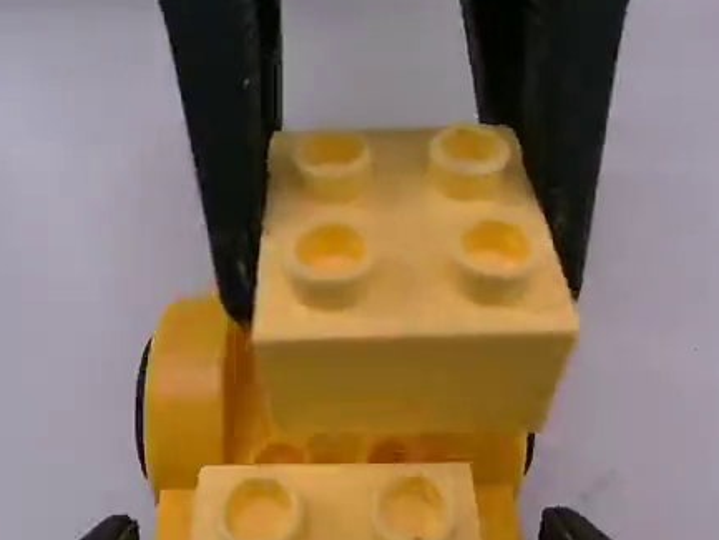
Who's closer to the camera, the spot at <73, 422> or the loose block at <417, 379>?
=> loose block at <417, 379>
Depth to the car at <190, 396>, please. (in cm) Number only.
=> 8.9
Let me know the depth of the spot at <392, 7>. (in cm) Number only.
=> 24.9
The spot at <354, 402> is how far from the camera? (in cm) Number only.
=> 7.3
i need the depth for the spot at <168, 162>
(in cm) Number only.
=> 18.3
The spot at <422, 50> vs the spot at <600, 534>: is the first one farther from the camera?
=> yes
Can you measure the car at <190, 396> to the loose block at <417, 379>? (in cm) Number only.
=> 3.6
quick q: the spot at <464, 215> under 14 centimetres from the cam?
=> yes
